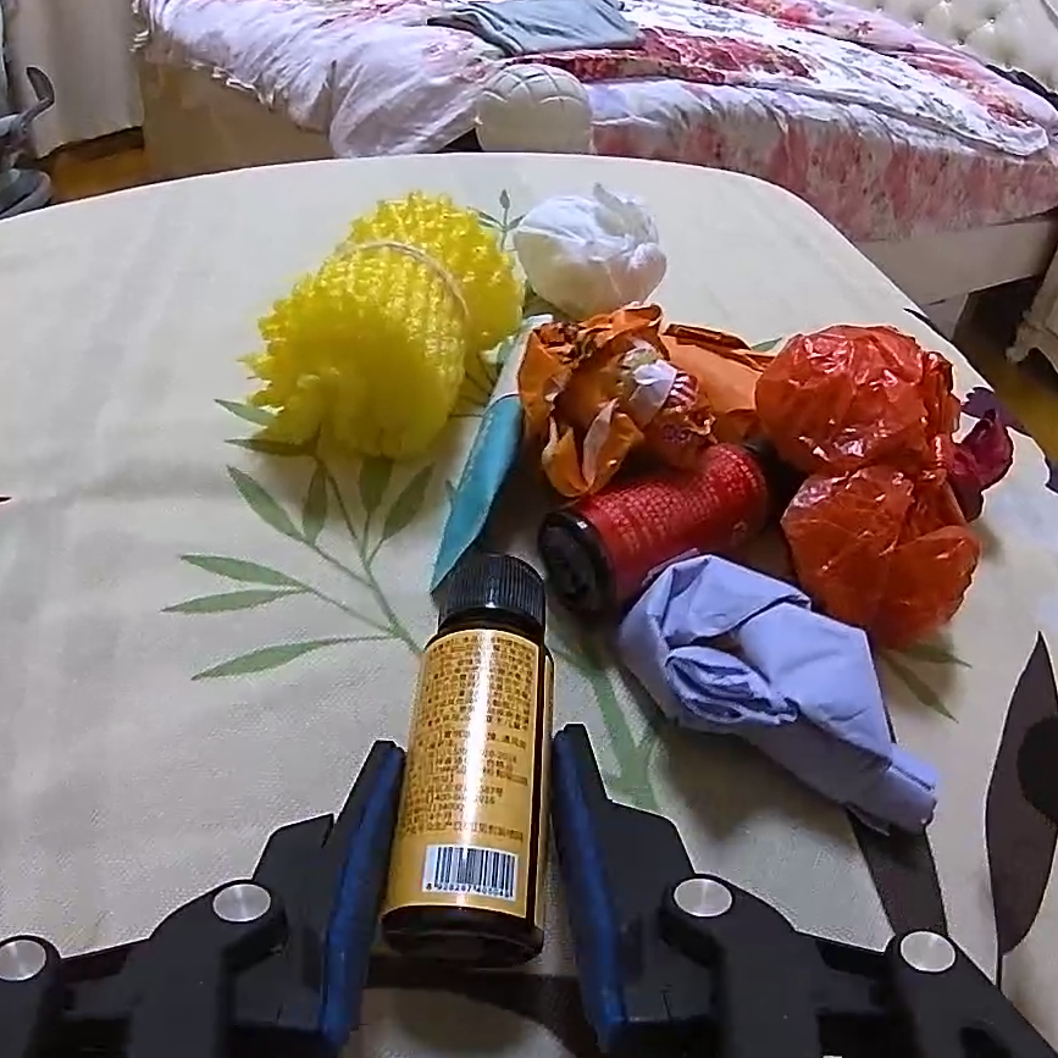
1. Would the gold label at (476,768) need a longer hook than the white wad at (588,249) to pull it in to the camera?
no
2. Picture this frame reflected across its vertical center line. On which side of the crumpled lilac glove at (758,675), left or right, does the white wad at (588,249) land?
right
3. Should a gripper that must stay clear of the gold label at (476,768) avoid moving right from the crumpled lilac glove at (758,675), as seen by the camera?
no
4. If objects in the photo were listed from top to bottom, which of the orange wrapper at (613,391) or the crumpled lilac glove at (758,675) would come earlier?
the orange wrapper
